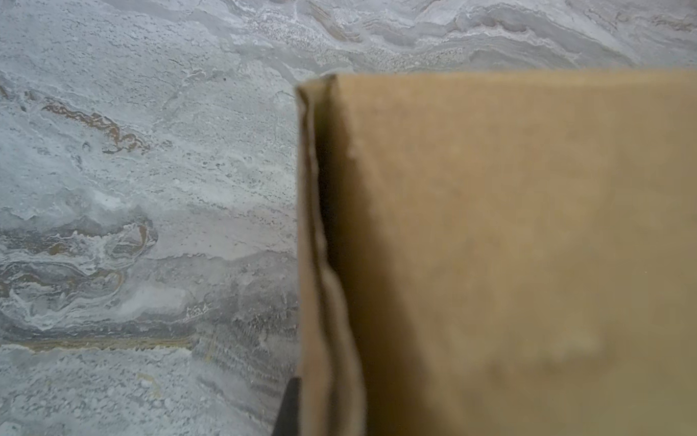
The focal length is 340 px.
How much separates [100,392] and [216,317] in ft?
0.21

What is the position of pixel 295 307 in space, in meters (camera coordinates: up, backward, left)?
(-0.050, -0.206, 0.033)

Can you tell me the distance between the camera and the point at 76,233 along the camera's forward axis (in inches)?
7.22

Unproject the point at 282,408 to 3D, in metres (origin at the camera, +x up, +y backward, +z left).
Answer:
(-0.041, -0.081, 0.016)

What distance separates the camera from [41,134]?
19.3cm

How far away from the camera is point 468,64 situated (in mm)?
310

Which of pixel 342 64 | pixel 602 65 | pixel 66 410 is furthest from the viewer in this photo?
pixel 602 65

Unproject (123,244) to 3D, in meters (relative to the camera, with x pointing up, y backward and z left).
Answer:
(-0.014, -0.189, 0.132)

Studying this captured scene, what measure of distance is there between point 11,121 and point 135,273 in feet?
0.40

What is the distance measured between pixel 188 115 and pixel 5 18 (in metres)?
0.14

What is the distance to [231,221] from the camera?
0.21 metres

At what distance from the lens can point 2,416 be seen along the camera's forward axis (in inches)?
5.98

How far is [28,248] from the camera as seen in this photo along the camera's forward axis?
17.4 centimetres

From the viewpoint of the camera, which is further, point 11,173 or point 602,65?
point 602,65

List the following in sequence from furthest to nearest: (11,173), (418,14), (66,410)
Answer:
(418,14) > (11,173) > (66,410)

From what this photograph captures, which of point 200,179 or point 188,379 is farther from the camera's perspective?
point 200,179

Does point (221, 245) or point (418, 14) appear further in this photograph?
point (418, 14)

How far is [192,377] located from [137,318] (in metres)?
0.04

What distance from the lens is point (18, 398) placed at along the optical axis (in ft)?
0.51

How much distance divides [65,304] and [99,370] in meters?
0.04

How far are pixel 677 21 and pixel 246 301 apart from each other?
1.794ft

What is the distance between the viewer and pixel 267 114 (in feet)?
0.79

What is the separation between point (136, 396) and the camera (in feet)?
0.56
